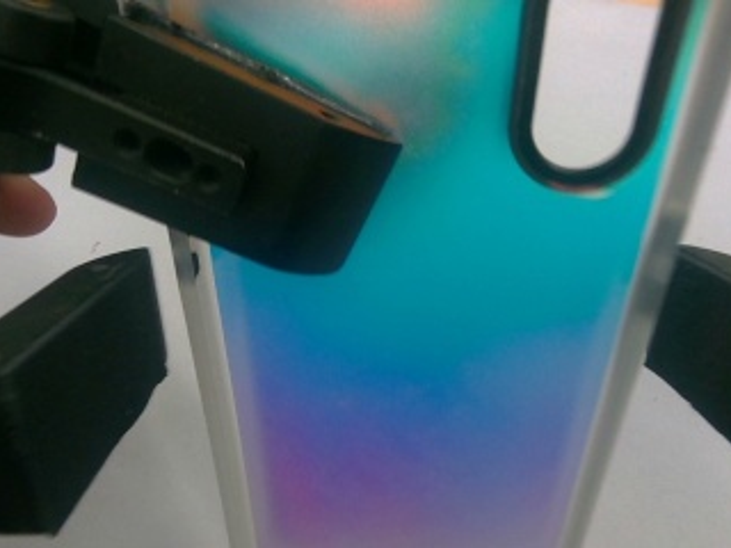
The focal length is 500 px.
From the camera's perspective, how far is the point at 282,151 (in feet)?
0.20

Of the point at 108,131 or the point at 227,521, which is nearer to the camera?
the point at 108,131

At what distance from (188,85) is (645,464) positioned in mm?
187

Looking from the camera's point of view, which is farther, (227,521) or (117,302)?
(227,521)

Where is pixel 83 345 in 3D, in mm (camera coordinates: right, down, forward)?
(-37, 9, 65)

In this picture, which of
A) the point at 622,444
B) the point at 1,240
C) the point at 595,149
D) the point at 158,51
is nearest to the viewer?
the point at 158,51

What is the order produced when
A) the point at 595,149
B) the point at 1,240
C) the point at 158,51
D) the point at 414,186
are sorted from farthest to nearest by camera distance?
the point at 1,240 → the point at 595,149 → the point at 414,186 → the point at 158,51

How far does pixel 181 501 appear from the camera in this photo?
19.7 centimetres

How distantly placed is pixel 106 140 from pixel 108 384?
0.111 feet

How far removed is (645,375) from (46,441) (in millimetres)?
198

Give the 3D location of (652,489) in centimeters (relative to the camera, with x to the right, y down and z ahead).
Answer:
(9.8, 7.4, 16.7)

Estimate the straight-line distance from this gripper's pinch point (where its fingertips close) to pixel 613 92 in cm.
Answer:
25.5

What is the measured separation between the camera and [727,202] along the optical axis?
23.2 cm

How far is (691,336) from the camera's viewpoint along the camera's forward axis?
8.0 centimetres

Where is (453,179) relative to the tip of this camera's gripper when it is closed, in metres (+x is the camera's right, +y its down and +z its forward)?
(0.006, -0.023, -0.025)

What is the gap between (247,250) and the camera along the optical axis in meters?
0.07

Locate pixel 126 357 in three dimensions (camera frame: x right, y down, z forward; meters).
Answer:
(-0.036, 0.012, 0.074)

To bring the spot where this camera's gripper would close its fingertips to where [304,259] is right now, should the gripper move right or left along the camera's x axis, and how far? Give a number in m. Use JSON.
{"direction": "left", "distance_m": 0.018}

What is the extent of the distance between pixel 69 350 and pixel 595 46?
1.181 ft

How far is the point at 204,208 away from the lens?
6.3cm

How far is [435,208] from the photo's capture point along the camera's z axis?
0.294 ft

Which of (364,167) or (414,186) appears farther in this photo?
(414,186)

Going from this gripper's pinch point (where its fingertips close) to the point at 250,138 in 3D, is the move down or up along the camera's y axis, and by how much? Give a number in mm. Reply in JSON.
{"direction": "up", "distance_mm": 23}

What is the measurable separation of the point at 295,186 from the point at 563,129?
10.25 inches

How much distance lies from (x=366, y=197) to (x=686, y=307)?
0.182 feet

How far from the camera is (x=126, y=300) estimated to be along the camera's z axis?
7.4 cm

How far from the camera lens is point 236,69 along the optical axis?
65mm
